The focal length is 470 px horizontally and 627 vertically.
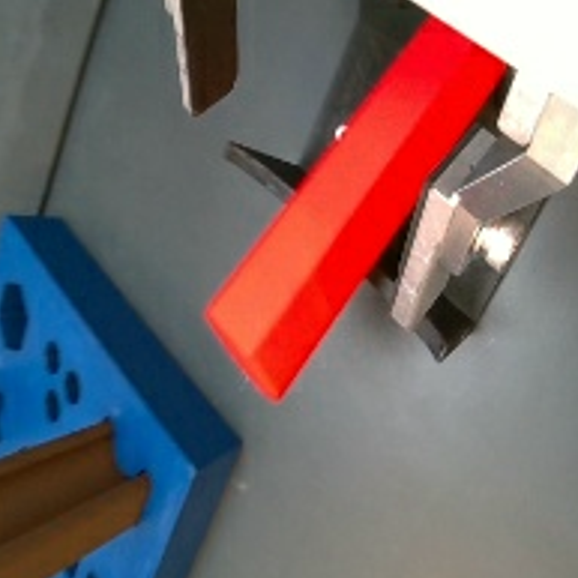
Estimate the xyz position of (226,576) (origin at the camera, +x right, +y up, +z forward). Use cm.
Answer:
(-4.3, -14.8, 32.2)

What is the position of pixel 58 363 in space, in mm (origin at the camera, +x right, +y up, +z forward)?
(-172, -42, 342)

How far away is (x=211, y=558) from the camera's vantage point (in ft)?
1.077

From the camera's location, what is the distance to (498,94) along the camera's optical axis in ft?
0.735

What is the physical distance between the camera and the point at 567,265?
0.221m

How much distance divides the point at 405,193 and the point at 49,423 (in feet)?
0.935

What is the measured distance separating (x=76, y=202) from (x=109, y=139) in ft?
0.181

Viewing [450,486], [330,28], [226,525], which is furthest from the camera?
[226,525]

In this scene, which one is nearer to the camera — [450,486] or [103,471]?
[450,486]

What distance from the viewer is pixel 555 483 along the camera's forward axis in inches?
8.89

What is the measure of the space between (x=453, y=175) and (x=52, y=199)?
387 millimetres

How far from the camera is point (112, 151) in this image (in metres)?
0.365

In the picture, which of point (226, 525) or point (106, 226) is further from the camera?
point (106, 226)

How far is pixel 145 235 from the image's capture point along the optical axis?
0.351 metres

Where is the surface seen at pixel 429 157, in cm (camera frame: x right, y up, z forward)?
(5.7, 4.0, 19.3)

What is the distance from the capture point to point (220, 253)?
317 millimetres

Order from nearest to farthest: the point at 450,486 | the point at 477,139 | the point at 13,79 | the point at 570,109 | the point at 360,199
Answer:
the point at 570,109 → the point at 477,139 → the point at 360,199 → the point at 450,486 → the point at 13,79

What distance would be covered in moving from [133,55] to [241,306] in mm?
252

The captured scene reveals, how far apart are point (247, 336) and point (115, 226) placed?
0.243 metres

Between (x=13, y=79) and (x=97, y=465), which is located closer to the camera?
(x=97, y=465)

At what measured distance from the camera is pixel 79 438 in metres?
0.280

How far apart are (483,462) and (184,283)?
20.8 centimetres

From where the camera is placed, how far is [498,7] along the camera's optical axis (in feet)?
0.222
